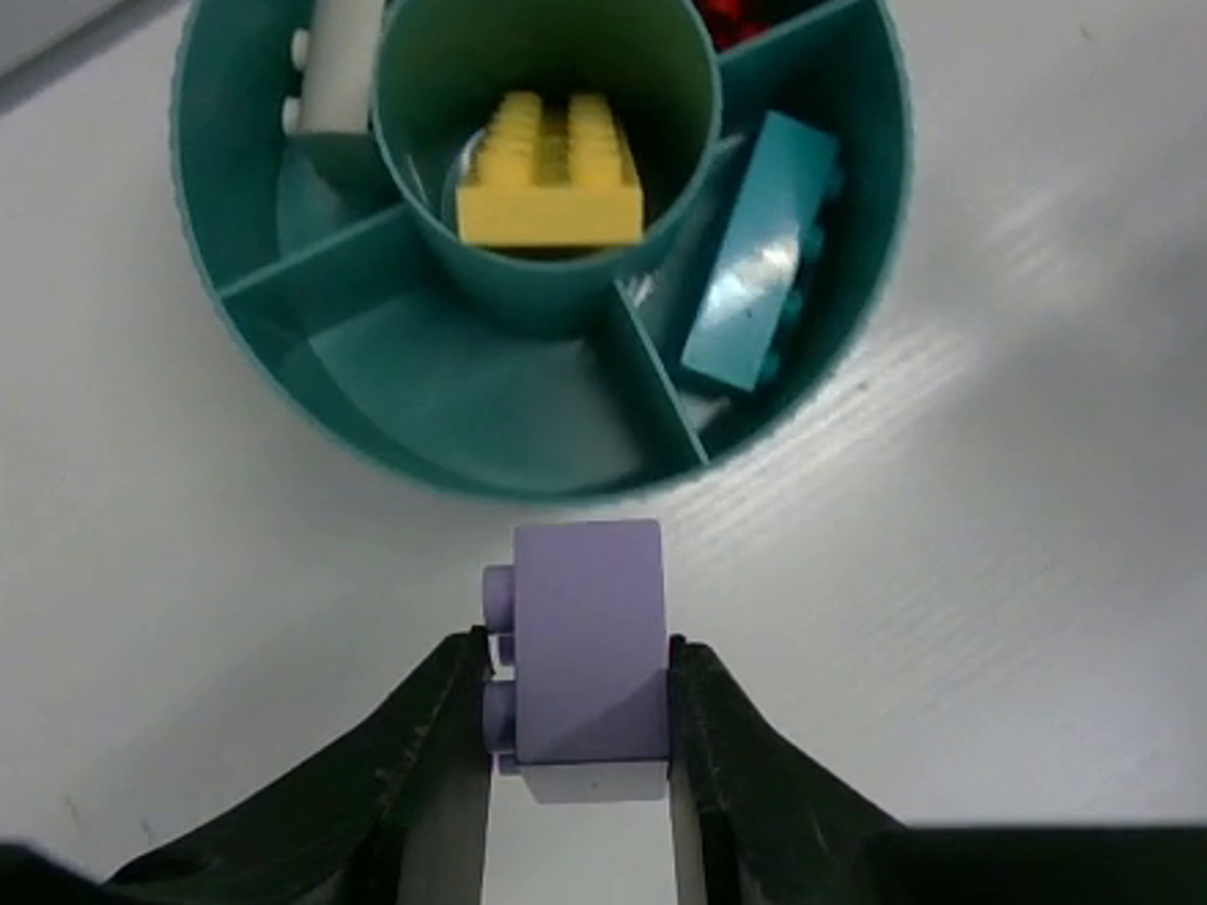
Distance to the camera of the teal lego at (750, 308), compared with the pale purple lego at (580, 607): farther.
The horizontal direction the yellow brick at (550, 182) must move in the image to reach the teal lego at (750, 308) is right.
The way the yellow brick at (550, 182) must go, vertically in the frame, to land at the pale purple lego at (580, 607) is down.
